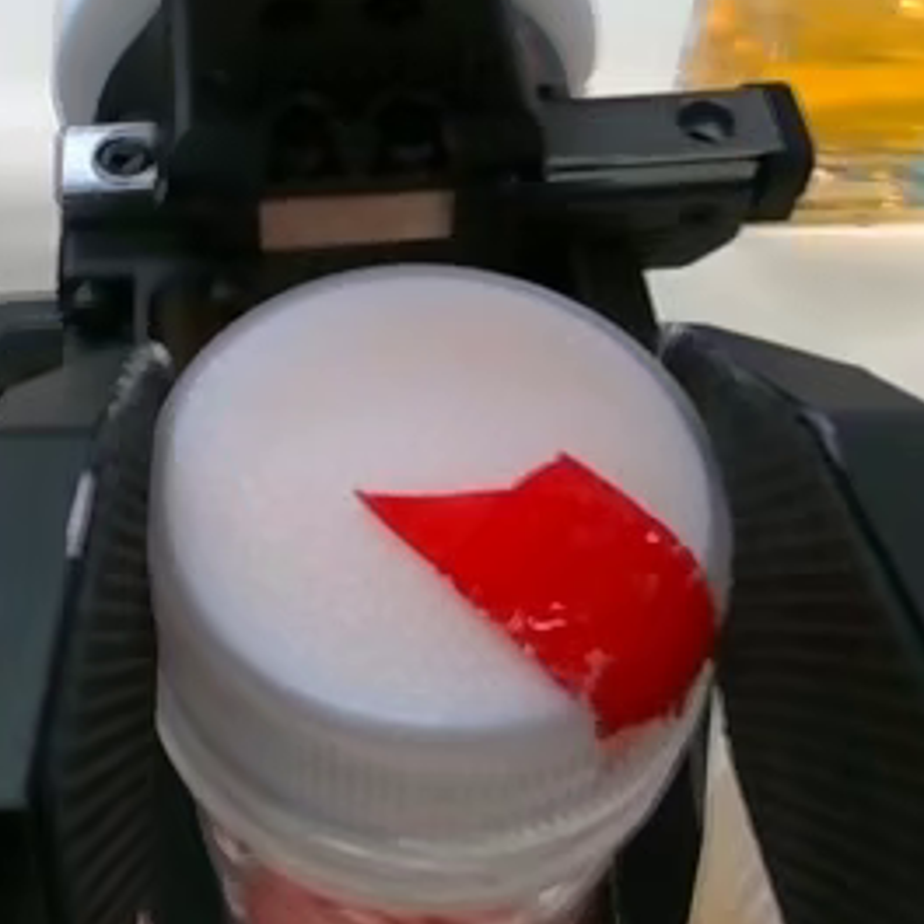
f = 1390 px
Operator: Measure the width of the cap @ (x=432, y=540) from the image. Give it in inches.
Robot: 1.3
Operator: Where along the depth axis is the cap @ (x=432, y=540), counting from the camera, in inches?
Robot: 3.2
